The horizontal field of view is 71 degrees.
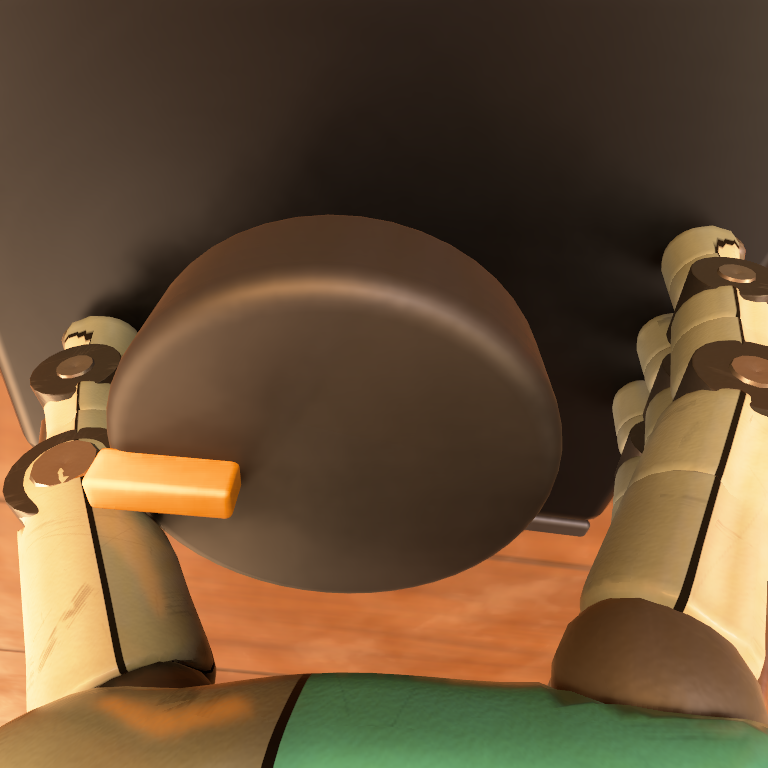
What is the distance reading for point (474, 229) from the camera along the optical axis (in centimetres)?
10.8

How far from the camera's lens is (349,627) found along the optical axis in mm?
272

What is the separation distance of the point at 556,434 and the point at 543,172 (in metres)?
0.055

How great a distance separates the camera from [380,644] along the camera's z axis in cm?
28.3

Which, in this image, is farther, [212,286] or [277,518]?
[277,518]

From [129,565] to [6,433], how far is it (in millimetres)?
155

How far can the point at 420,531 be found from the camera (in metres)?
0.087

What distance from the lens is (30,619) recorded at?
0.215 feet

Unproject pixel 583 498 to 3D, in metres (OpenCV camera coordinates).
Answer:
(0.060, 0.035, 0.161)

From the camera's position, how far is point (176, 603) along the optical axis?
0.068m

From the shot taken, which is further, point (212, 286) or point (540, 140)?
point (540, 140)

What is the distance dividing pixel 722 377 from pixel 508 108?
0.193 feet

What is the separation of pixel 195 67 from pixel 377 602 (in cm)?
23.0

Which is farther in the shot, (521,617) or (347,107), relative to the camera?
(521,617)

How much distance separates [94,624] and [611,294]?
111 mm

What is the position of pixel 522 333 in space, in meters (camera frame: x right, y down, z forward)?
(0.019, -0.007, 0.071)

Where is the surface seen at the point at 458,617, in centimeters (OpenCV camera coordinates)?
(3.7, 11.5, 26.3)

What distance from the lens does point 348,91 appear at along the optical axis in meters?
0.093

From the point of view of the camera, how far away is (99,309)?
12.2cm

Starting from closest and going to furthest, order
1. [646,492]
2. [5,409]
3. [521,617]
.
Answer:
[646,492]
[5,409]
[521,617]

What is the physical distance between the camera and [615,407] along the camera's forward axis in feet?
0.422

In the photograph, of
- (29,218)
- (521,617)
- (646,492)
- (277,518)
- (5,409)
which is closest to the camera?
(646,492)
